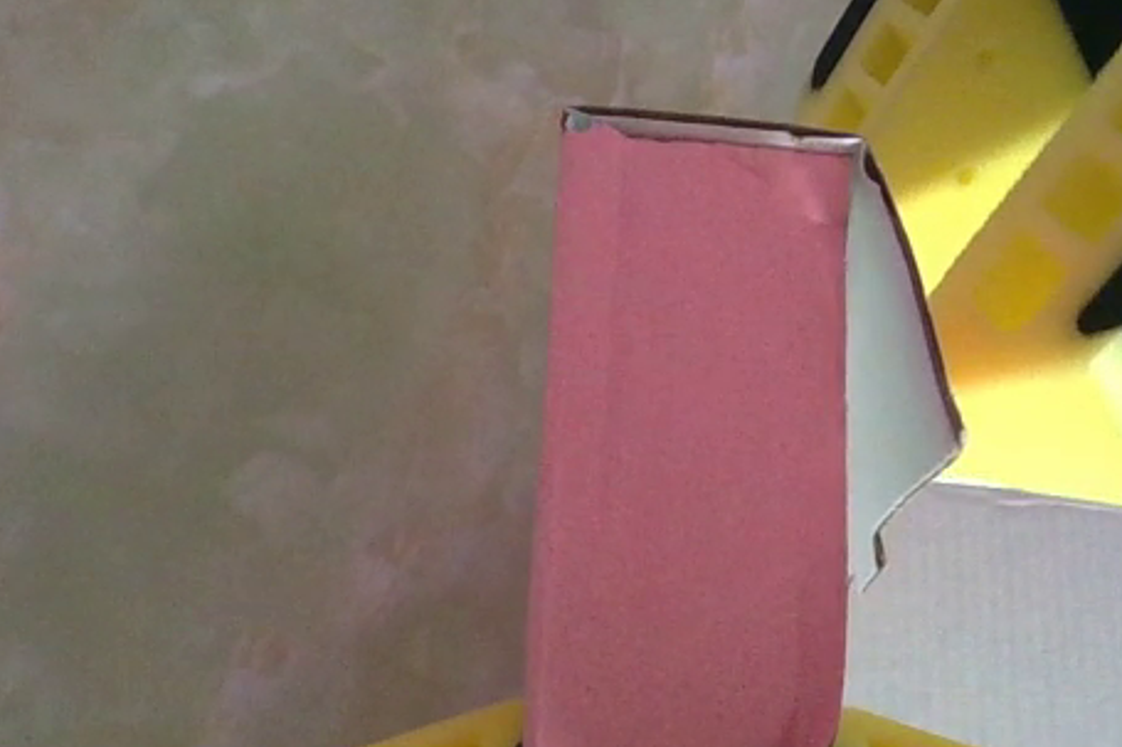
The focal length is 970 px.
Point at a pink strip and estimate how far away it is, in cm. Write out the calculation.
Location: (691, 536)
Edge pixels: (537, 552), (845, 565)
Apparent span = √((845 - 537)² + (565 - 552)²) = 308 px
Real span ≈ 2.5 cm
Depth = focal length × real span / apparent span = 970 × 2.5 / 308 = 7.9 cm
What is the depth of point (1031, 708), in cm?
21.7
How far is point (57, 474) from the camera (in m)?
0.179
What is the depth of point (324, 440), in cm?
19.3
